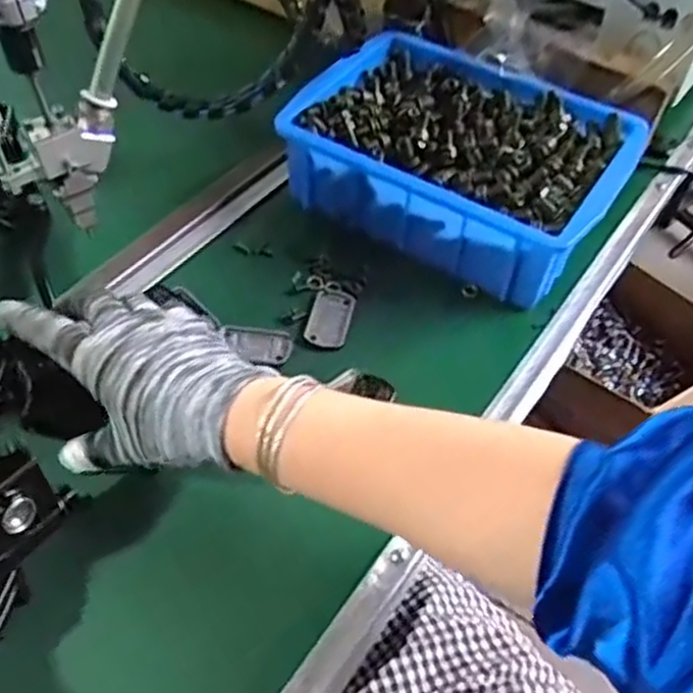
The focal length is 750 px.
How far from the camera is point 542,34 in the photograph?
0.647 m

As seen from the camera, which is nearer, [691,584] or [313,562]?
[691,584]

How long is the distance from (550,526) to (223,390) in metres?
0.175

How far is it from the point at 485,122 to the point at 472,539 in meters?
0.364

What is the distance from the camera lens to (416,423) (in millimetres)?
364

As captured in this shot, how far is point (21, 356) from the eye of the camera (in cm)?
42.6

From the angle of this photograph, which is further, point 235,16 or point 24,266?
point 235,16

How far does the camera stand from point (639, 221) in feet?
2.078

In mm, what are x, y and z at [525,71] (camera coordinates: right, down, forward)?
(149, -229, 630)

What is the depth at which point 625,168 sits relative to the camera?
0.550 meters

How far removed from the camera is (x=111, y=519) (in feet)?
1.390

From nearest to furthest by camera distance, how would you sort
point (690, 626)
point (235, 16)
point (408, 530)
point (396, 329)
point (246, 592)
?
point (690, 626), point (408, 530), point (246, 592), point (396, 329), point (235, 16)

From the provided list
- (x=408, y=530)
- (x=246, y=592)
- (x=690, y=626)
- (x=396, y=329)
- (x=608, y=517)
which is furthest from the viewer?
(x=396, y=329)

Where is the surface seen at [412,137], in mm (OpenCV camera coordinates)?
(50, -160, 578)

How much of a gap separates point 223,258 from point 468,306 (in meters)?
0.187

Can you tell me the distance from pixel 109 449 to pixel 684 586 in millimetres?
298

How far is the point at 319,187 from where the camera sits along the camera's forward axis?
0.591m

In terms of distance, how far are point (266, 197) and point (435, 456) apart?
0.321m

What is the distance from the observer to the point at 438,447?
0.355 meters

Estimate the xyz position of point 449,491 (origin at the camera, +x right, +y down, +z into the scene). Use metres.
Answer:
(0.048, 0.067, 0.346)

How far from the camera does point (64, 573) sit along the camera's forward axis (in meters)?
0.403

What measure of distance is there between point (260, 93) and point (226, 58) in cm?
26.8
